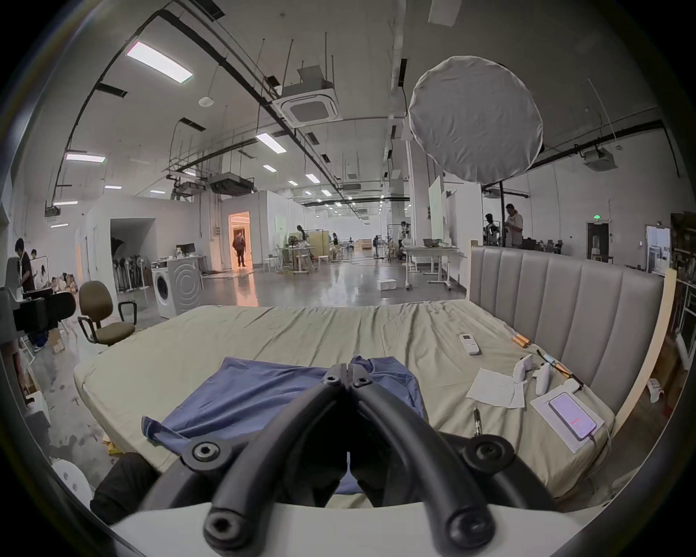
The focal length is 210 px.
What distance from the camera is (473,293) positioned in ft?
3.625

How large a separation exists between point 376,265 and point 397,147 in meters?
4.437

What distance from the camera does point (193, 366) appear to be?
1.879ft

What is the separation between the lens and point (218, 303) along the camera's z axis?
3.223 meters

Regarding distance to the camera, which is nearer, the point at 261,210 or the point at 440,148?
the point at 440,148

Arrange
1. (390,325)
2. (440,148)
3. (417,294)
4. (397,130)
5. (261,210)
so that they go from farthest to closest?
1. (261,210)
2. (397,130)
3. (417,294)
4. (440,148)
5. (390,325)

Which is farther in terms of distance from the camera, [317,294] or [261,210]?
[261,210]

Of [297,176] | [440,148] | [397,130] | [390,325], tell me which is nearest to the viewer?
[390,325]

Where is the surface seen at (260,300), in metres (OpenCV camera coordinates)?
(-1.574, 0.382, 3.450)

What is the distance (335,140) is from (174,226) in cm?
683.0

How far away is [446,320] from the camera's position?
91.4 centimetres

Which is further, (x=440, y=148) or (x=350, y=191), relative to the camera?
(x=350, y=191)

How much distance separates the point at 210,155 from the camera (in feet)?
14.036

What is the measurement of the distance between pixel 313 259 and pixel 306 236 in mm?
911

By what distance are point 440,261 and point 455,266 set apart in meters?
0.760

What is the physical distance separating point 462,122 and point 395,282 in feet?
9.448

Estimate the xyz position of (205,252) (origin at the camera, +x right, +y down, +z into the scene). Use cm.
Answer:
(-542.5, -99.4, 659.2)

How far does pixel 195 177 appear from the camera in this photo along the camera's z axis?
216.21 inches

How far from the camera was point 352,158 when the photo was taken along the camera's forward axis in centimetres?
806.4

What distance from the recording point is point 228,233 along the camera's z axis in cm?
709.3

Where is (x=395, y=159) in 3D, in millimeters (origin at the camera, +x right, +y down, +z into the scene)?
(1780, -4529, 6828)

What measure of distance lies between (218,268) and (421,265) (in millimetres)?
7202

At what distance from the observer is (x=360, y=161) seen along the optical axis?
8113mm
